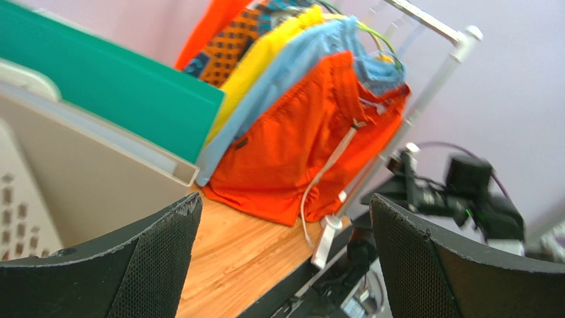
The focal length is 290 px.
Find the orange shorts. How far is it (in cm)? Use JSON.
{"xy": [305, 149], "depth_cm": 62.5}
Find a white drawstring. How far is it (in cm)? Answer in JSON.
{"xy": [348, 138], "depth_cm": 68.4}
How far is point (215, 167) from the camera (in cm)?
64.1
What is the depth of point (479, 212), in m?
0.49
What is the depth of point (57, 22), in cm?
28.5
